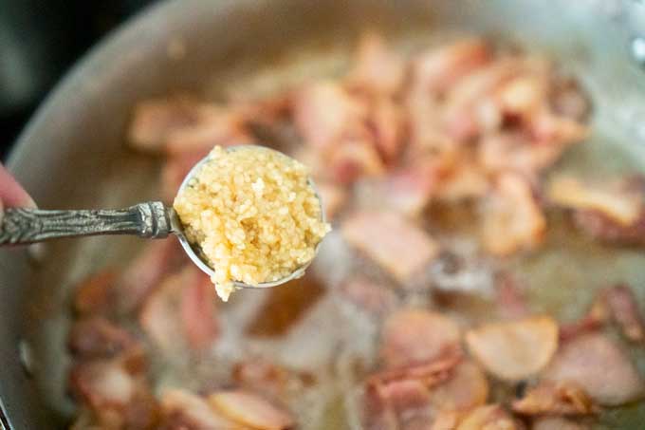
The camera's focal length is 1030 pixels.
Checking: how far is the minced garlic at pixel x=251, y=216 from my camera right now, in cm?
29.2
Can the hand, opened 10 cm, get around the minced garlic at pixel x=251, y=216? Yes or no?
Yes.
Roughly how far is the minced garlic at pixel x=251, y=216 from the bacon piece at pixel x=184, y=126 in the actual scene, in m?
0.112
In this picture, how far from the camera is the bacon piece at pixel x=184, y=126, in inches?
15.5
